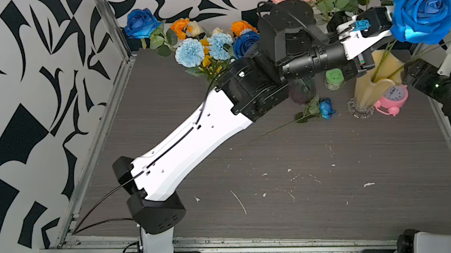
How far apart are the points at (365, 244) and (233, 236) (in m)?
0.353
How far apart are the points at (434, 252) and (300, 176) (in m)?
0.390
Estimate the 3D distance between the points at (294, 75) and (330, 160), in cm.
57.8
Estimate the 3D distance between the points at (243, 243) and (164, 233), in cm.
38.4
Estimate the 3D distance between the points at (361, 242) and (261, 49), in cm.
65.9
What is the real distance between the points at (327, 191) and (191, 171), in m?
0.552
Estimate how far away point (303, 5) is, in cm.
40.1
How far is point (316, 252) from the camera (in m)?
0.783
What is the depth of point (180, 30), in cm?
81.2
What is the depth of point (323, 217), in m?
0.833
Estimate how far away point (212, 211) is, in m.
0.847
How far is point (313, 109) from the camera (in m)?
1.023
